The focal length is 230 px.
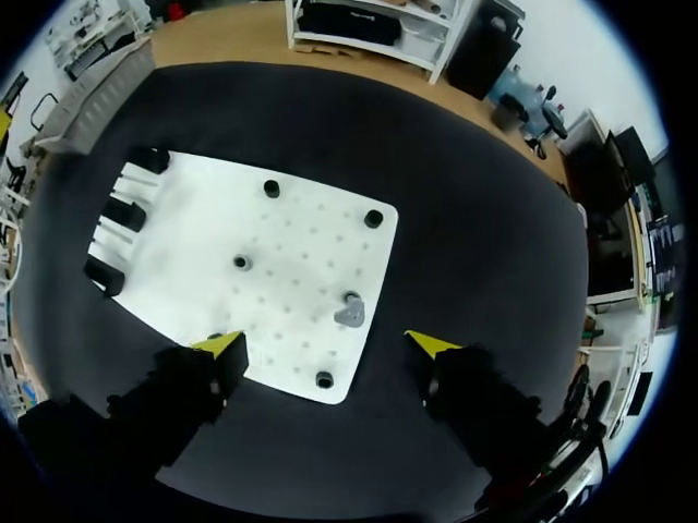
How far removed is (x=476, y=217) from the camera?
19.3cm

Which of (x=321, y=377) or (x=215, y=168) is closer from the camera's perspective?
(x=321, y=377)

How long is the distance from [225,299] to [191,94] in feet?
0.900

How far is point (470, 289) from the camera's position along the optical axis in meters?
0.177

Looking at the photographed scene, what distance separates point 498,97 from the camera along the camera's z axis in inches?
47.81

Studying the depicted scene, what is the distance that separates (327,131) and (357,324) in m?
0.176

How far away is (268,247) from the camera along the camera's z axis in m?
0.165

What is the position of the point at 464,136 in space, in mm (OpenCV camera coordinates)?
(155, -140, 217)

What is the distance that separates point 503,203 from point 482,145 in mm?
80

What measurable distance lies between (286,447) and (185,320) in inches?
5.16

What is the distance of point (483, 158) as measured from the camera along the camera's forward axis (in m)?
0.213

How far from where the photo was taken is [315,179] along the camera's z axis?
187 millimetres

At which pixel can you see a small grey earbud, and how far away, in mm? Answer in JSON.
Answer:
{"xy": [349, 314], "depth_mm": 127}

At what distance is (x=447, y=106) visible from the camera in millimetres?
1233

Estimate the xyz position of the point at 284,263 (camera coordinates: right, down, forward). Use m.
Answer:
(-0.036, 0.006, 0.164)

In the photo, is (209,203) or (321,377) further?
(209,203)

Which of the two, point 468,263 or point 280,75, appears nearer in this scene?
point 468,263

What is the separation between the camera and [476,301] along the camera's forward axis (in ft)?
0.574
